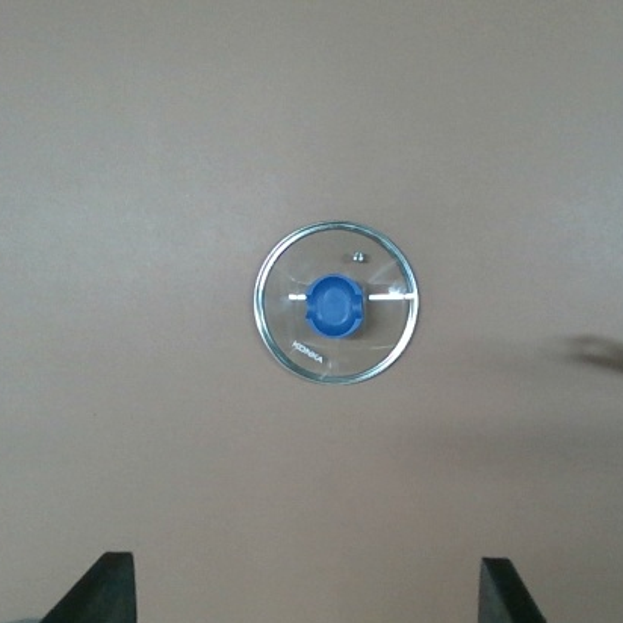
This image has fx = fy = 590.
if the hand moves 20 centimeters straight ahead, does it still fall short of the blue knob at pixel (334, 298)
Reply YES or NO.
YES
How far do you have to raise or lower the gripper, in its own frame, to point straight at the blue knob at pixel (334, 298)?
9.5 centimeters up
